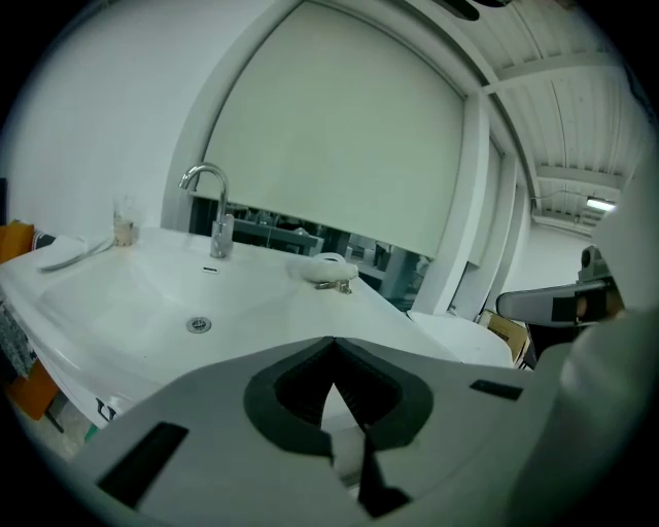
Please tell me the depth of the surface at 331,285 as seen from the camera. 471 millimetres
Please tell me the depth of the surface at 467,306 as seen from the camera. 1466 millimetres
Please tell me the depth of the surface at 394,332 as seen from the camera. 296 millimetres
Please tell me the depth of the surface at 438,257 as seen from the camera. 1041 millimetres
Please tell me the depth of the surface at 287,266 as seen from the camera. 511 millimetres
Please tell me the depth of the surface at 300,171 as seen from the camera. 628 millimetres
